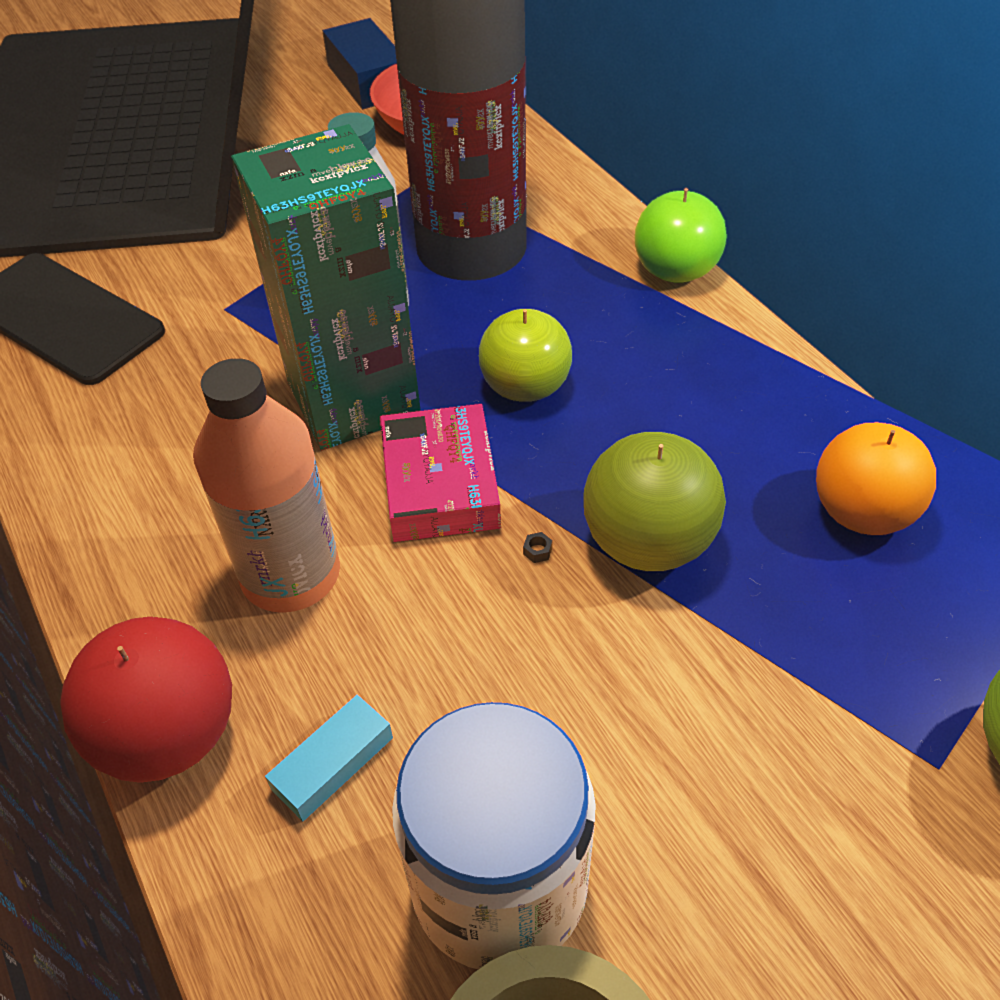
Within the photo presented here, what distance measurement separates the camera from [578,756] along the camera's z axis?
0.445 meters

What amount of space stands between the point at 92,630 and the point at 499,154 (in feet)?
1.362

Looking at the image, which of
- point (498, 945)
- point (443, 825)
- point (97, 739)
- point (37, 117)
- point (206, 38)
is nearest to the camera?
point (443, 825)

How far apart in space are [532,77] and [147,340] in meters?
1.065

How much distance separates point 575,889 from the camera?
45.6cm

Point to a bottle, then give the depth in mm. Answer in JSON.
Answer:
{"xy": [264, 491], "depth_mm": 545}

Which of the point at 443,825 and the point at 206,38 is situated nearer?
the point at 443,825

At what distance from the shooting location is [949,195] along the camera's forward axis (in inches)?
40.85

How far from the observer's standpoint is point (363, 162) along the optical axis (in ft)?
1.973

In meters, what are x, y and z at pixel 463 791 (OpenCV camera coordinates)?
(-0.015, 0.120, 0.436)

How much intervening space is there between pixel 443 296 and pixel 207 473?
0.316 meters

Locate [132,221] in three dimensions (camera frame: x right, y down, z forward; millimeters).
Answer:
(-298, -225, 859)

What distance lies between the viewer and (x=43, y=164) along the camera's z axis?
91.5 centimetres

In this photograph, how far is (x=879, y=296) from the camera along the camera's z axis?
46.48 inches

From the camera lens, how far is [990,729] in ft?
1.738

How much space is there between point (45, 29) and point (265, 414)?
0.794 meters

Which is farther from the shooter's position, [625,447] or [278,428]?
[625,447]

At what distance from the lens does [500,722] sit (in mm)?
455

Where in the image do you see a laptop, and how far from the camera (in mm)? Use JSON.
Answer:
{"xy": [119, 134], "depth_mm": 940}
